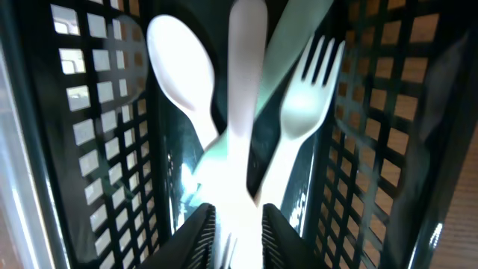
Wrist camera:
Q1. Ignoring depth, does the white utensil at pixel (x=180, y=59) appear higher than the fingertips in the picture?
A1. yes

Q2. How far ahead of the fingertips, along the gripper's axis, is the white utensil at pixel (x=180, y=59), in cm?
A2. 7 centimeters

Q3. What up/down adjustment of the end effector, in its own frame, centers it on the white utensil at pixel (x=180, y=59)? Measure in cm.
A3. 5 centimeters up

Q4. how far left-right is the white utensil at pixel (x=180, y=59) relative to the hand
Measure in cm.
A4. 3 centimeters left

